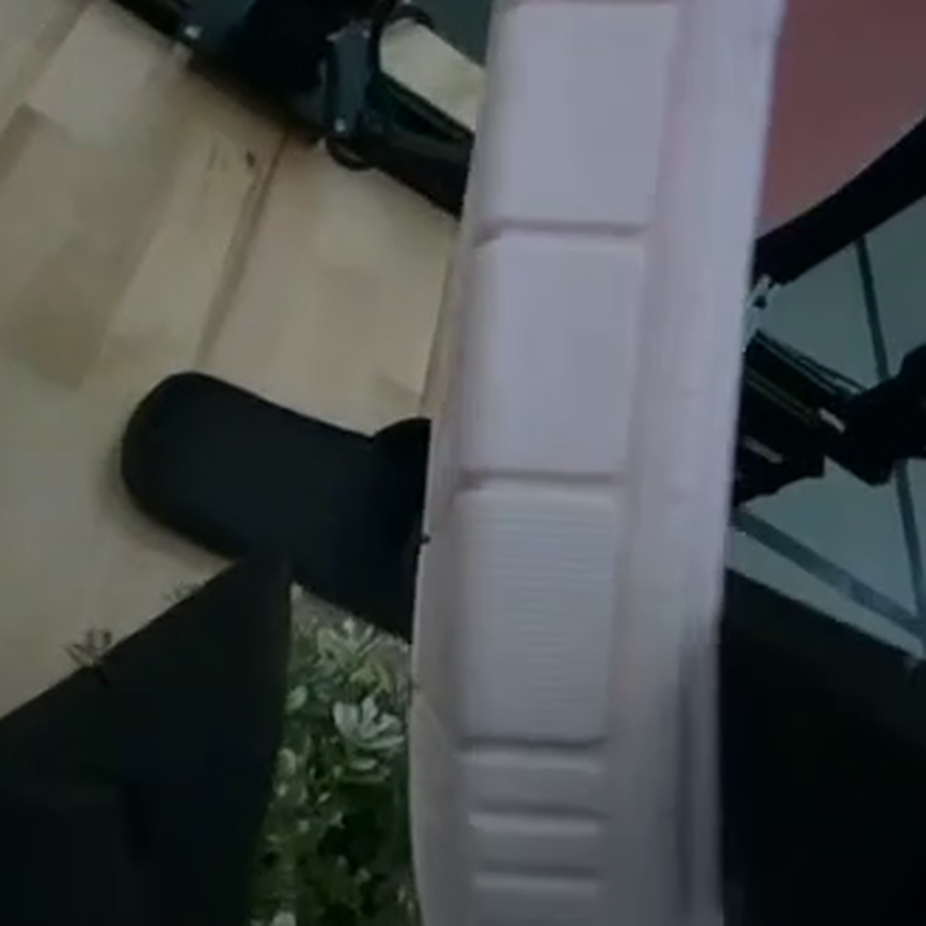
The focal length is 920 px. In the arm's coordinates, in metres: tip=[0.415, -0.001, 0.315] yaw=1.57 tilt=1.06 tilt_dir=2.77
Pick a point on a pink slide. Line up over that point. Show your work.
Pink slide: at (727, 54)
Where the gripper would land: (476, 598)
Offset right in the picture ≈ -0.011 m (as if seen from straight overhead; perspective puts the point's pixel right of the landing spot)
Offset up in the picture ≈ 0.030 m
Picture right, in the arm's axes = (cos(yaw), sin(yaw)) = (cos(1.57), sin(1.57)) = (0.001, 1.000)
Picture up, in the arm's axes = (-sin(yaw), cos(yaw)) = (-1.000, 0.001)
Move = offset right × picture right + offset up × picture up = -0.011 × (0.001, 1.000) + 0.030 × (-1.000, 0.001) = (-0.030, -0.011) m
Goal = tip + move = (0.415, -0.001) + (-0.030, -0.011) = (0.385, -0.012) m
Length of the move = √((-0.030)² + (-0.011)²) = 0.032 m
Lined up to begin with (within 0.02 m)? 0.032 ≥ 0.02, so no
